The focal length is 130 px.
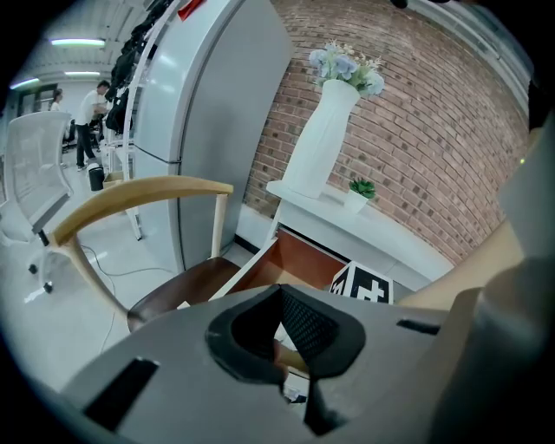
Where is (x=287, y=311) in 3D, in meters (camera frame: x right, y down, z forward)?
(0.007, 0.072, 0.092)

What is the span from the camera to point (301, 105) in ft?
2.10

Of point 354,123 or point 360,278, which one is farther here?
point 354,123

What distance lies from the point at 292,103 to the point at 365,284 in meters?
0.96

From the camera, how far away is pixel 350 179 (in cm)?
69.2

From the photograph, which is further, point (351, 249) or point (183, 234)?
point (183, 234)

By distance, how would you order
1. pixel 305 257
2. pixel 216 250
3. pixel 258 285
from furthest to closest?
1. pixel 216 250
2. pixel 305 257
3. pixel 258 285

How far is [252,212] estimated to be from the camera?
0.99 m

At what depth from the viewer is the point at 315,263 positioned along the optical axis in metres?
0.35

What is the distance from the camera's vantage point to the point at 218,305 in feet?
0.23

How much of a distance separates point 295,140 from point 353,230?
29.07 inches

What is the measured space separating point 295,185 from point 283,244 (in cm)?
18.4

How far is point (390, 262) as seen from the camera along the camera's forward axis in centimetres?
24.2

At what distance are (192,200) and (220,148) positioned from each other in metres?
0.27

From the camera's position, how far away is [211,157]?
0.50 m

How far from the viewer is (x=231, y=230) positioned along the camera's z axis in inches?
40.20

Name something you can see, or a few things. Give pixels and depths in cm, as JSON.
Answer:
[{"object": "drawer", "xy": [303, 259], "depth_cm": 36.0}]

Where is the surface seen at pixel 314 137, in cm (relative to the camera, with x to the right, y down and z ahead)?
(6.4, -15.2, 21.0)
